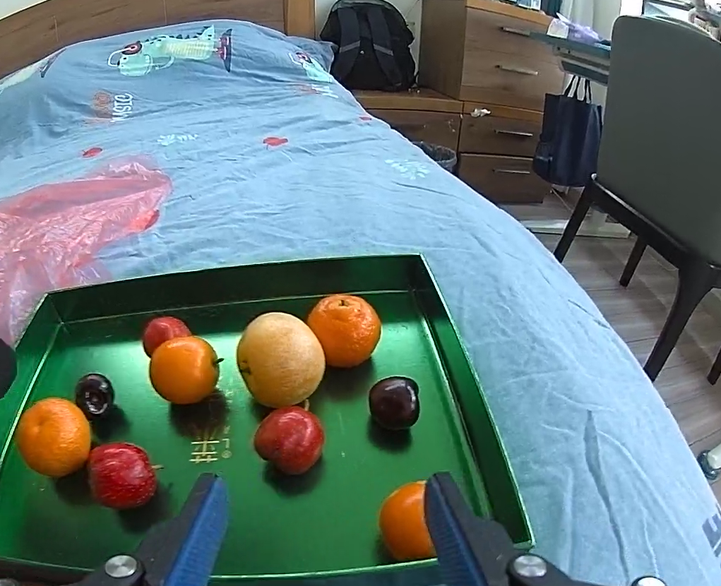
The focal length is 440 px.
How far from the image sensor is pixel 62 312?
0.293m

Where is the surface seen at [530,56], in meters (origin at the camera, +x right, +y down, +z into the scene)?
(0.661, -0.936, 1.414)

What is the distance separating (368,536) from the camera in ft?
0.589

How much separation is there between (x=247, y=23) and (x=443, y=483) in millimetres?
1543

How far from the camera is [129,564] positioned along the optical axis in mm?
64

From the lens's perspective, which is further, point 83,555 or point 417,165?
point 417,165

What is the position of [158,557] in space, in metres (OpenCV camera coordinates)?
(-0.041, 0.052, 0.069)

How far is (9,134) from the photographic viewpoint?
817 mm

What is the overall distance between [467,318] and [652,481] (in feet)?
0.548

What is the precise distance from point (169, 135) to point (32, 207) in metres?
0.337

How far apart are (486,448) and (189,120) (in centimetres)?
88.3

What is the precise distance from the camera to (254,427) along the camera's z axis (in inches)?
8.93

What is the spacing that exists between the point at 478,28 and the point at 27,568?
1.717 meters

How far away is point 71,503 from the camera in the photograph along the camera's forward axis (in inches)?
6.96

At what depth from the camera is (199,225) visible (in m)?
0.414

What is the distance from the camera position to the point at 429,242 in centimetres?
39.3

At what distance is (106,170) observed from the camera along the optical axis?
1.809 ft

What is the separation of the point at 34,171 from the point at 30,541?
2.502 ft

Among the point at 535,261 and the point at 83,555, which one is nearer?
the point at 83,555

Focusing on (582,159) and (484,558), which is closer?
(484,558)

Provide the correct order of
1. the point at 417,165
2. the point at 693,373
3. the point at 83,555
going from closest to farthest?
the point at 83,555 < the point at 417,165 < the point at 693,373

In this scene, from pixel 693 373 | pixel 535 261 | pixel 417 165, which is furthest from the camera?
pixel 693 373

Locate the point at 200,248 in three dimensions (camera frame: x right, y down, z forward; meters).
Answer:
(-0.143, -0.044, 0.376)
